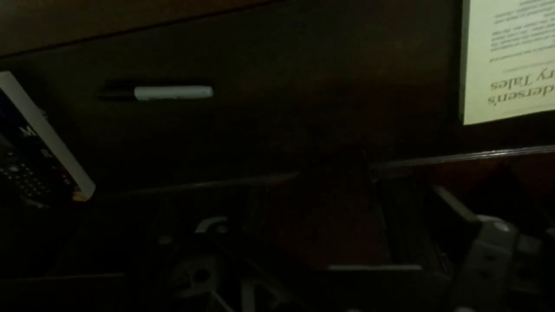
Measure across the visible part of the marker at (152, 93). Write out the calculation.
Physical span: about 13.7 cm
Edge pixels: (97, 94), (213, 92)
Span in pixels = sqrt((213 - 97)^2 + (94 - 92)^2) = 116 px
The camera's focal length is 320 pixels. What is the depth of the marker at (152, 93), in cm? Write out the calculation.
Distance from the camera = focal length * physical span / span in pixels = 320 * 13.7 / 116 = 37.8 cm
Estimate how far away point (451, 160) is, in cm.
41.6
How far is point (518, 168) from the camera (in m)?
0.417
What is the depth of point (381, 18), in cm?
31.4
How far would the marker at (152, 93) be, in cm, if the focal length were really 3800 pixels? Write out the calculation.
Distance from the camera = focal length * physical span / span in pixels = 3800 * 13.7 / 116 = 448.8 cm
